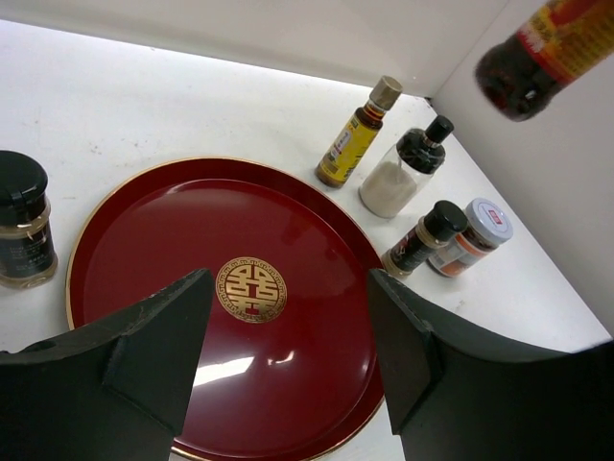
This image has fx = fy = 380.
Q1. Sideways adjustment for the small jar near column 29, row 259 in inches?
A1. Probably 7.2 in left.

Q2. Distance the end effector must still advance to come level with the tray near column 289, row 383 in inches?
A2. Close to 0.9 in.

Q3. Along the line the hand is pointing, how far ahead of the fingertips does the small jar near column 29, row 259 lie in inches?
A3. That'd be 2.7 in.

